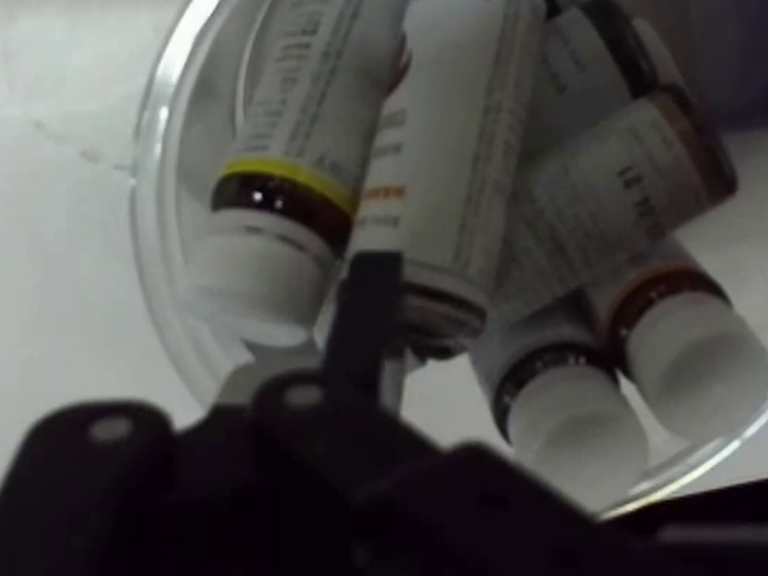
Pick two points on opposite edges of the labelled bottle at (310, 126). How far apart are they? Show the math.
Physical size ≈ 2.1 cm
Opposite edges: (250, 108), (370, 145)
Size in the image = √((370 − 250)² + (145 − 108)²) = 126 px
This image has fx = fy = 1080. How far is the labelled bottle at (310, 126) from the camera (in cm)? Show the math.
Distance from the camera = focal length × physical size ÷ size in the image = 1080 × 2.1 ÷ 126 = 18.0 cm
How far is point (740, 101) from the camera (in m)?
0.25
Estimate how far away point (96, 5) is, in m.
0.23
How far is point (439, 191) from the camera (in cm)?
16.8
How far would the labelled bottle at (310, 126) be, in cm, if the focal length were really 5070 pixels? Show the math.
Distance from the camera = focal length × physical size ÷ size in the image = 5070 × 2.1 ÷ 126 = 84.5 cm
